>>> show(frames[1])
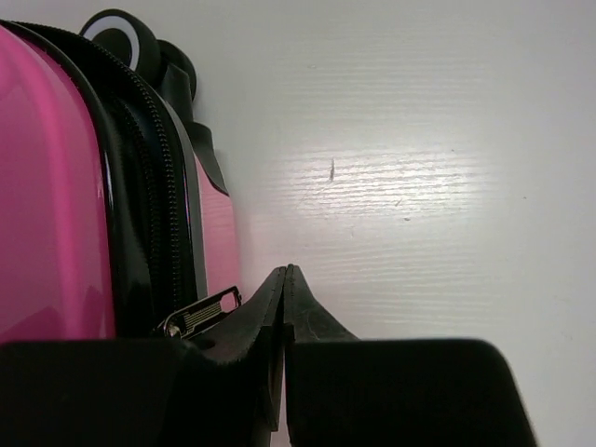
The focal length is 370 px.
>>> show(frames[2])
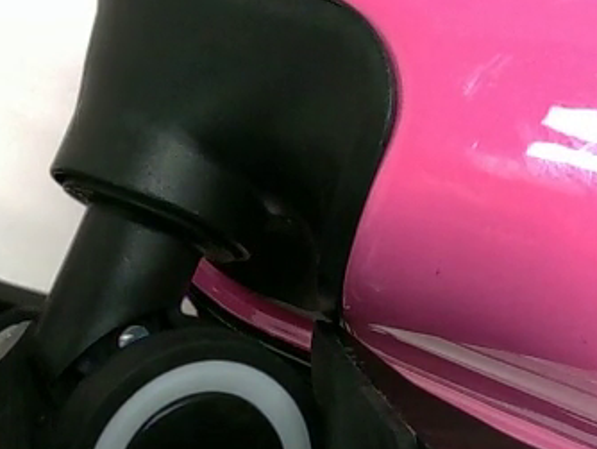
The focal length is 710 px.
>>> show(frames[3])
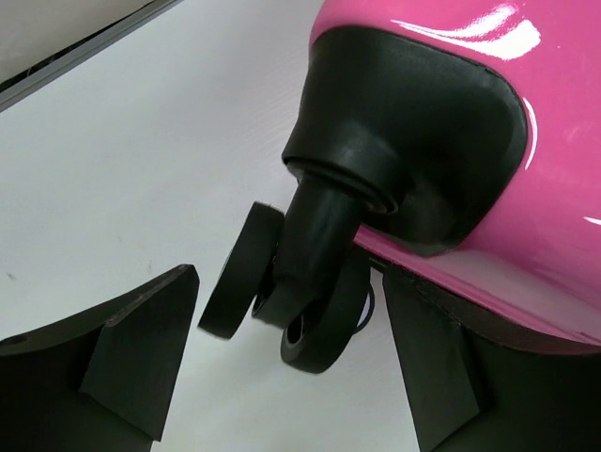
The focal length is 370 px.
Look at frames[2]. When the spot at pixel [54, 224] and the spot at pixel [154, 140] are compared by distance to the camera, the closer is the spot at pixel [154, 140].
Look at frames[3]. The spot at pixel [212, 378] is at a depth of thirty-one centimetres.
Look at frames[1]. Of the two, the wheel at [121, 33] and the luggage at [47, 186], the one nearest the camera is the luggage.
